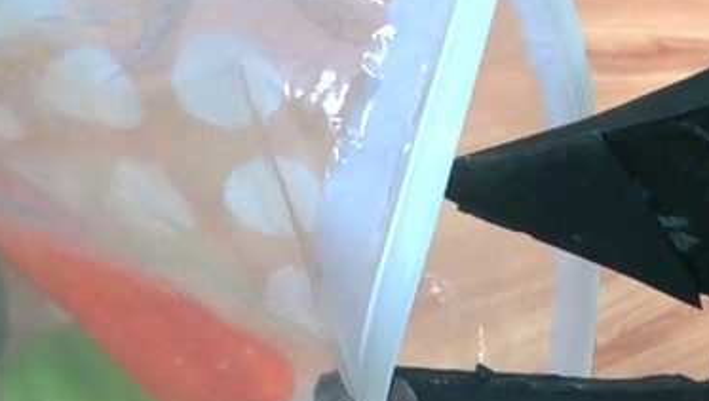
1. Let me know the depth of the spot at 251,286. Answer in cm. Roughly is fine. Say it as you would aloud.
twenty-seven centimetres
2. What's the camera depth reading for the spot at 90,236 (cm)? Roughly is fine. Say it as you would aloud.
twenty-seven centimetres
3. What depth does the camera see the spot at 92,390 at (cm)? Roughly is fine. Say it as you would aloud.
twenty-seven centimetres
